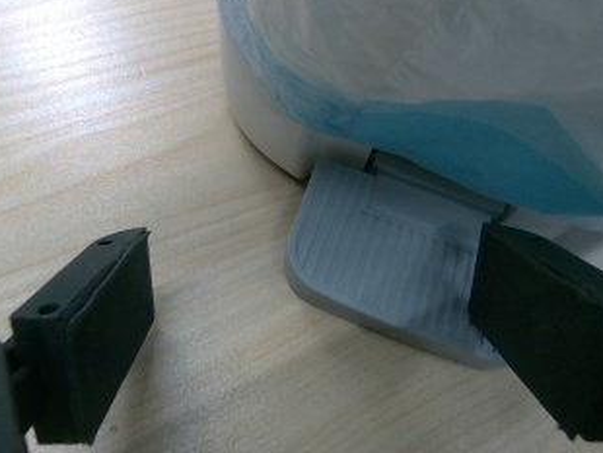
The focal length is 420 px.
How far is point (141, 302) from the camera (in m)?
0.084
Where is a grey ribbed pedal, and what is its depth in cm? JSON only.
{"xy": [386, 234], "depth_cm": 10.1}
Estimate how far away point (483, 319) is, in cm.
8.9
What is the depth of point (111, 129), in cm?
13.9
